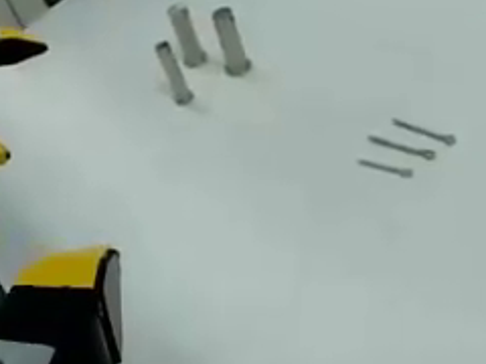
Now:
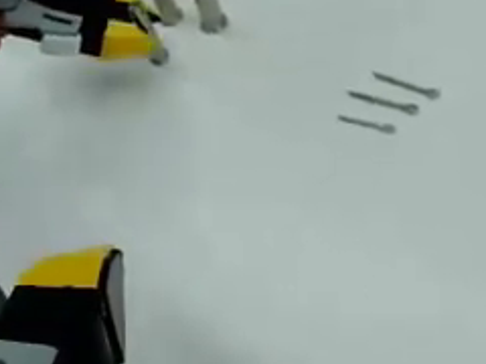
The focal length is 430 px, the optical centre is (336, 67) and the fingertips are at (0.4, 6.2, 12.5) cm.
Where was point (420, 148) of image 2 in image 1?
[435, 193]
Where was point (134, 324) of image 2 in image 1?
[131, 326]
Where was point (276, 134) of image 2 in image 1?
[297, 176]
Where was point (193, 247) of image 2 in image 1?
[211, 282]
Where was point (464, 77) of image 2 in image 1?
[478, 123]
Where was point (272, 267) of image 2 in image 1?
[289, 303]
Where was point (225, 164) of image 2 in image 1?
[247, 204]
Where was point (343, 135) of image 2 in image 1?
[361, 179]
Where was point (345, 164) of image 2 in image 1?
[363, 206]
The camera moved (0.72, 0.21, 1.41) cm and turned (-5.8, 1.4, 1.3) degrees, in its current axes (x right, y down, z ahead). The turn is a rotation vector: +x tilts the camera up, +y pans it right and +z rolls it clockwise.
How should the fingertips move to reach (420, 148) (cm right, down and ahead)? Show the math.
Same point in image 1: (435, 193)
Lens distortion: small
Corrected for the turn = (435, 193) rotated by (5.8, -1.4, -1.3) degrees = (424, 144)
Disparity in x = 424 - 420 = 4 px, too small to triangulate
Depth: about 27.6 cm
Right of the camera = (x - centre x) * depth / focal length = (420 - 336) * 27.6 / 430 = 5.4 cm
Down from the camera = (y - centre y) * depth / focal length = (148 - 67) * 27.6 / 430 = 5.2 cm
From the fingertips = (right, down, depth) - fingertips = (5.4, 5.2, 27.6) - (0.4, 6.2, 12.5) = (5.0, -1.0, 15.1) cm
Is that point where the fingertips would close? no
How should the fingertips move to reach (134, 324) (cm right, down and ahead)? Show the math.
Same point in image 1: (131, 326)
Lens distortion: too large to triangulate
Depth: about 20.3 cm
Right of the camera: about -12.1 cm
Down from the camera: about 15.4 cm
From the fingertips = (right, down, depth) - fingertips = (-12.1, 15.4, 20.3) - (0.4, 6.2, 12.5) = (-12.5, 9.2, 7.8) cm
Is that point where the fingertips would close? no
